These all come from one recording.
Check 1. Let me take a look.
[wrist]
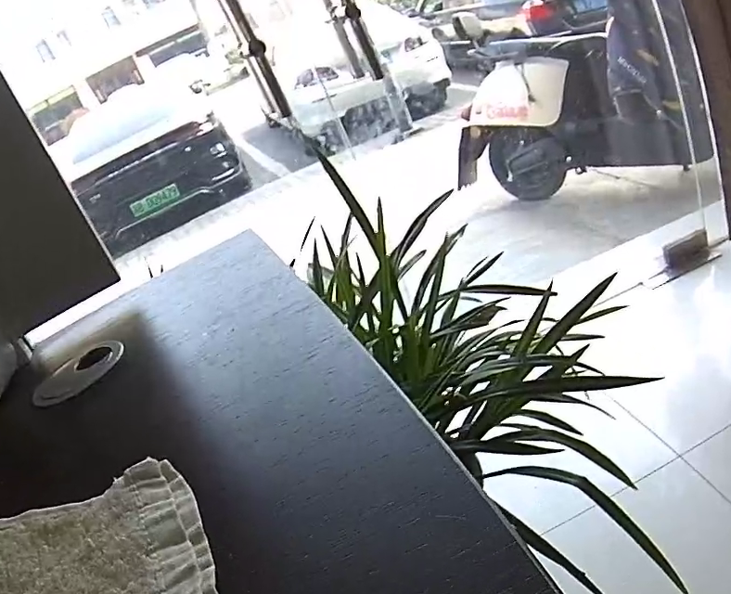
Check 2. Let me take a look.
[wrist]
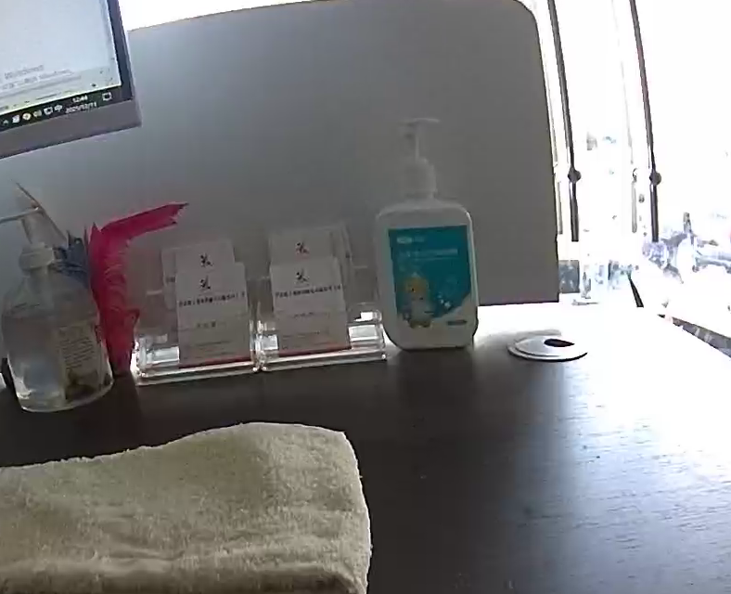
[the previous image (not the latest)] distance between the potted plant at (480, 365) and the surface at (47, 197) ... 46.3 cm
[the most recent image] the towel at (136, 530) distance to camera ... 28.1 cm
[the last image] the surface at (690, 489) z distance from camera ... 31.6 cm
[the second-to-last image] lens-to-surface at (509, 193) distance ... 255.3 cm
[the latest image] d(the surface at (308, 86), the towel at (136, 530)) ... 41.7 cm
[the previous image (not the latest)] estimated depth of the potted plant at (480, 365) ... 72.9 cm
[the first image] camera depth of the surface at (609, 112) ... 218.9 cm
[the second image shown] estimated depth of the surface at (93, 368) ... 52.0 cm
